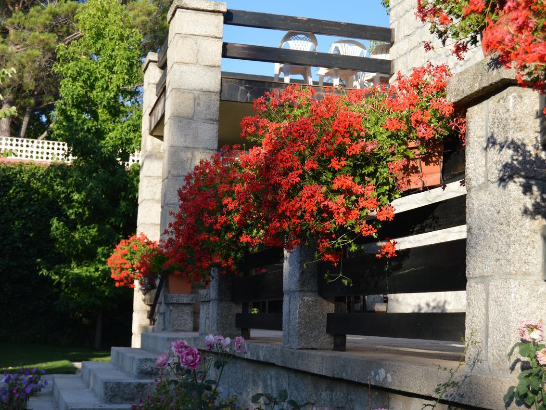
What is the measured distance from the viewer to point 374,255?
429 centimetres

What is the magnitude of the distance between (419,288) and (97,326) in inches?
544

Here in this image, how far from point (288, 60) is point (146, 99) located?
4.15m

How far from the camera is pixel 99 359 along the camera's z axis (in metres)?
13.3

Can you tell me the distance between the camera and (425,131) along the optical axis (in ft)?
11.0

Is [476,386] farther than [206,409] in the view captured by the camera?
No

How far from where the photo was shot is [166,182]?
9.44m

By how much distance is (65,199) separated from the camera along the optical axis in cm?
1579

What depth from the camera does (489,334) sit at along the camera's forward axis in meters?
2.69

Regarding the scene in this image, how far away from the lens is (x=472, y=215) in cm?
287

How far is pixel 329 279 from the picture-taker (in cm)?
429

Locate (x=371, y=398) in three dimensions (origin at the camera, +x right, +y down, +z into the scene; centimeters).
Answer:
(50, 99, 337)

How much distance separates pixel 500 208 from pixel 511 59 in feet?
2.90

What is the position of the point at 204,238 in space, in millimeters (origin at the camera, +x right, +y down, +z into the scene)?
(-596, 292, 5700)

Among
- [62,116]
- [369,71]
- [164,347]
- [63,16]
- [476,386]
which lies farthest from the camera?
[63,16]

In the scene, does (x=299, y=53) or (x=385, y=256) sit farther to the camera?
(x=299, y=53)

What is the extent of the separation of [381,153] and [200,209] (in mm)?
2462

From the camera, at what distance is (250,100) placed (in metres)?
9.62

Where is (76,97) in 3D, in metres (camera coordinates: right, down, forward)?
(-4.60, -2.52, 15.43)

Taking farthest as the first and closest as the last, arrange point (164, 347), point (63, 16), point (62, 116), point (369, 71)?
point (63, 16) → point (62, 116) → point (369, 71) → point (164, 347)

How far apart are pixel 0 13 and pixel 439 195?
22039 mm

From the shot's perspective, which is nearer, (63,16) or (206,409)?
(206,409)

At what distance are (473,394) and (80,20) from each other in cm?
1569
